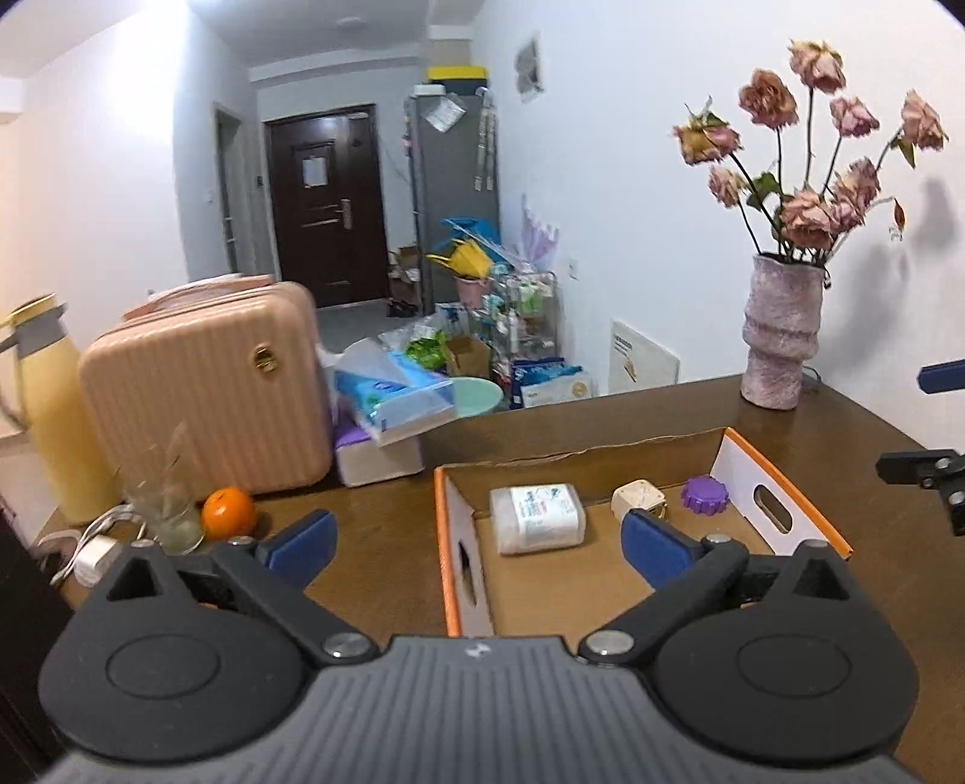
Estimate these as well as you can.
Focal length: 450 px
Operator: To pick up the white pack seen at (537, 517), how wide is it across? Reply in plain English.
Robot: Roughly 8.4 cm.
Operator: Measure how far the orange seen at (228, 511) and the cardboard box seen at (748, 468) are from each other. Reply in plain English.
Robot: I'd say 54.5 cm.
